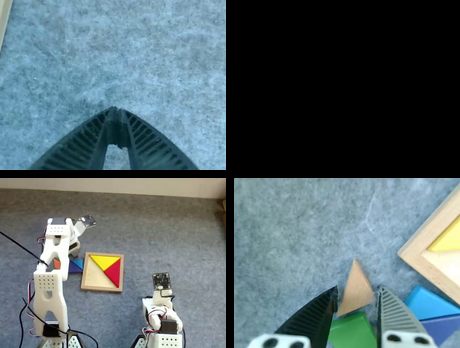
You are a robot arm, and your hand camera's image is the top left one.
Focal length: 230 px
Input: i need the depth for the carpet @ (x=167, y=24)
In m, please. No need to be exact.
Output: 0.14 m
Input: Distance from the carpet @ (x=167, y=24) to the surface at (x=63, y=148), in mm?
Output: 93 mm
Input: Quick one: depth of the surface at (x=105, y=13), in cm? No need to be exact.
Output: 14 cm
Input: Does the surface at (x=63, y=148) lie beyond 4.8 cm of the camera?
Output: Yes
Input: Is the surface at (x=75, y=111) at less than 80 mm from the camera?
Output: No
